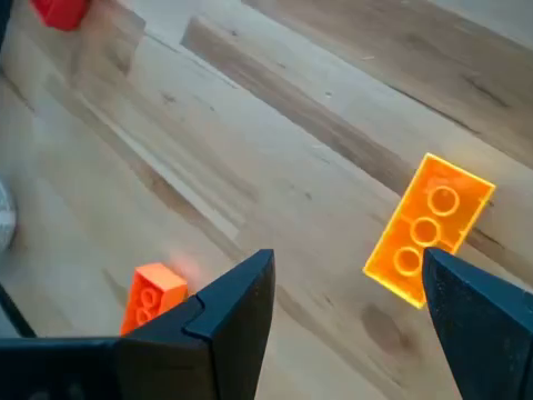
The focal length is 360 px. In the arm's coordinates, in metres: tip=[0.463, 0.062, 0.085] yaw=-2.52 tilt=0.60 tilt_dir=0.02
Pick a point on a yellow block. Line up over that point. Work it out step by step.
Yellow block: at (429, 229)
Spot straight below the gripper: (410, 238)
Error right in the picture ≈ 0.008 m
Error up in the picture ≈ 0.004 m
Picture right, in the arm's axes = (cos(yaw), sin(yaw)) = (cos(-2.52), sin(-2.52)) = (-0.813, -0.582)
Picture up, in the arm's axes = (-sin(yaw), cos(yaw)) = (0.582, -0.813)
Move = error right × picture right + error up × picture up = 0.008 × (-0.813, -0.582) + 0.004 × (0.582, -0.813) = (-0.004, -0.008) m
New position = tip + move = (0.463, 0.062) + (-0.004, -0.008) = (0.459, 0.054) m
Distance to move = √((-0.004)² + (-0.008)²) = 0.009 m
Lined up already (within 0.02 m)? 0.009 < 0.02, so yes
